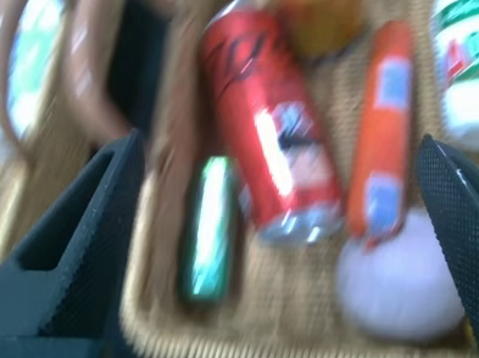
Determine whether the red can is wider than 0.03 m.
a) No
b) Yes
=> b
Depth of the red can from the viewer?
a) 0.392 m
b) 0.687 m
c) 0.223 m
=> c
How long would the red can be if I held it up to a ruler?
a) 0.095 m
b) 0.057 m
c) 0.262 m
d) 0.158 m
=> d
